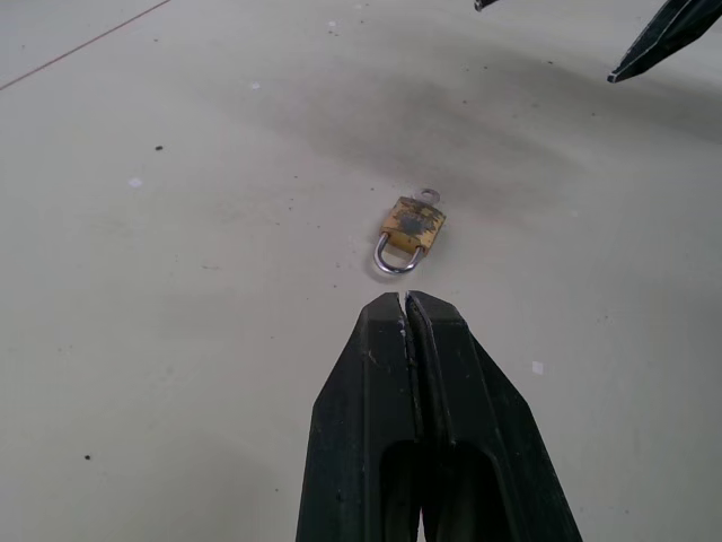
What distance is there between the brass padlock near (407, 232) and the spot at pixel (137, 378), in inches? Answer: Straight line: 4.6 in.
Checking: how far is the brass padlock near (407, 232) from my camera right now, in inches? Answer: Looks like 7.6 in.
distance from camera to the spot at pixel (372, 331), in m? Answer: I'd estimate 0.076 m.
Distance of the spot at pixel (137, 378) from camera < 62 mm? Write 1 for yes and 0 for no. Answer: 0
